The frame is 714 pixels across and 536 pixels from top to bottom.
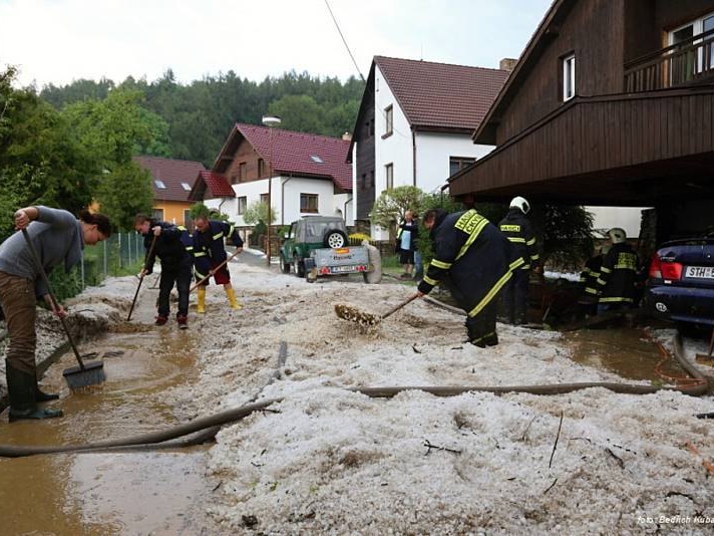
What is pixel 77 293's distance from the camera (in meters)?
11.0

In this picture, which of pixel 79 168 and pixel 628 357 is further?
pixel 79 168

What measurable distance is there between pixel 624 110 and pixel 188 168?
159ft

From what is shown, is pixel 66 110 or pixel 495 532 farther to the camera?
pixel 66 110

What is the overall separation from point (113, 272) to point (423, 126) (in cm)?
1337

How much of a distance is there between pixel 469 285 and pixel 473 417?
2625 millimetres

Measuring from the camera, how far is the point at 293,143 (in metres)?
40.3

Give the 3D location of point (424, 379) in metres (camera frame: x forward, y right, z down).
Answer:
(4.41, 0.52, 0.86)

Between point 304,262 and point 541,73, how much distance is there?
8419mm

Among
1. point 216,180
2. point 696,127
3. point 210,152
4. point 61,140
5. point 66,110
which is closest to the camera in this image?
point 696,127

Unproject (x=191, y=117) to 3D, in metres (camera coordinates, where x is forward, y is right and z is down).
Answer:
(71.46, -20.90, -18.88)

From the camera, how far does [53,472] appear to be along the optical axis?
3.25 meters

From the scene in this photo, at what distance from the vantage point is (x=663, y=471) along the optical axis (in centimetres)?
284

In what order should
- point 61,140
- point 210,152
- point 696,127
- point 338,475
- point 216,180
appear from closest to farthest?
point 338,475, point 696,127, point 61,140, point 216,180, point 210,152

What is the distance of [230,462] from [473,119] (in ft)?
76.7

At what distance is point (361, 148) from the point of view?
1196 inches

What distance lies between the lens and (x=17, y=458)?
351 centimetres

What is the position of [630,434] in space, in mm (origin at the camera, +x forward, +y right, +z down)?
(3308, 1575, 957)

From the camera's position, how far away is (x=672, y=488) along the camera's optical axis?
105 inches

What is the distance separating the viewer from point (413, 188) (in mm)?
20953

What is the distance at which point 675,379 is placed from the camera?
5.10 m

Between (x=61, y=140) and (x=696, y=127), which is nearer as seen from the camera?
(x=696, y=127)

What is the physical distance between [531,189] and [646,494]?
7866mm
